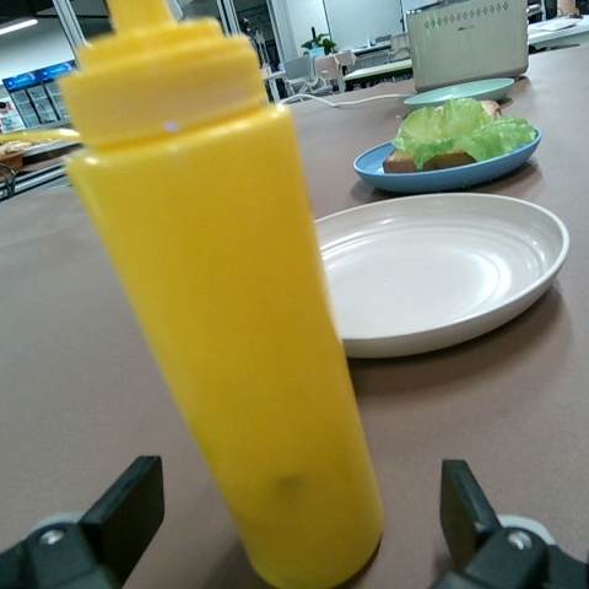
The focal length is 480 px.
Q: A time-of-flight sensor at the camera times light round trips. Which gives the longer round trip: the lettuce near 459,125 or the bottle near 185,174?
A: The lettuce
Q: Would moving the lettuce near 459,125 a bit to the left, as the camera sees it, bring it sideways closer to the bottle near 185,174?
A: Yes
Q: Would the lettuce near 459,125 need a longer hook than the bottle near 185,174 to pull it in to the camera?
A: Yes
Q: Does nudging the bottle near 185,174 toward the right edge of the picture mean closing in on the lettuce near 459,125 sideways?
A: Yes
